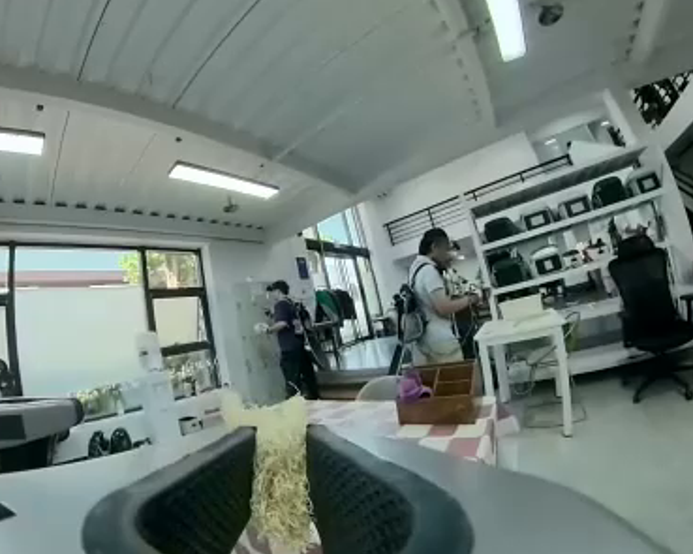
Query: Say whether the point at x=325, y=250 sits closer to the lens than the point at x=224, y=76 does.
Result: No
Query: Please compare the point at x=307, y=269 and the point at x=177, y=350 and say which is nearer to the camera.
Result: The point at x=177, y=350
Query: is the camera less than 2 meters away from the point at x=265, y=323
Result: No
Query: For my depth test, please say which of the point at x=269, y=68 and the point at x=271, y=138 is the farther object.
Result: The point at x=271, y=138
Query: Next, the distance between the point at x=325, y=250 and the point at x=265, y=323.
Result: 2.87 meters
